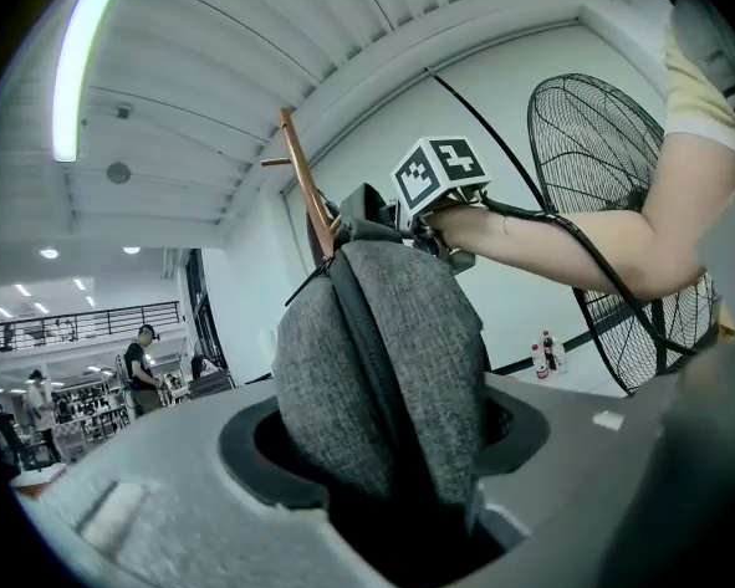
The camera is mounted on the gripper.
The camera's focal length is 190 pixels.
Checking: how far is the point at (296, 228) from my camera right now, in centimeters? Approximately 168.9 centimeters.
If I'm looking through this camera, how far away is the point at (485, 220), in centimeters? The depth is 16.5 centimeters.
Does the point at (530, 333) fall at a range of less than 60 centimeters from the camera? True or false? false
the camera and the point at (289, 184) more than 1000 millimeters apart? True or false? true
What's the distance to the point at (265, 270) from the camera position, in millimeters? Somewhere near 1693 millimeters.
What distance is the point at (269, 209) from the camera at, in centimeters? I'd estimate 158.5 centimeters.
